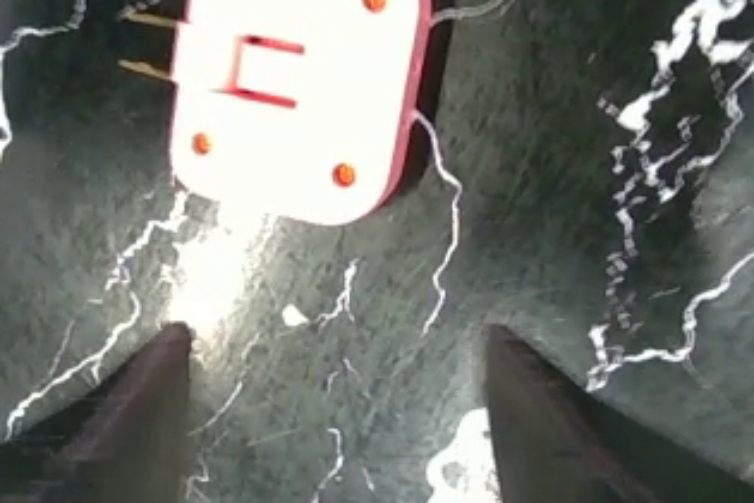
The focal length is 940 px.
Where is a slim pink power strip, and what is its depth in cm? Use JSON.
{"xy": [302, 37], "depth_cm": 21.3}
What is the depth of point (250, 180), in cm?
22.3
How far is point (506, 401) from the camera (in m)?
0.128
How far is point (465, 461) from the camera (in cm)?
23.6
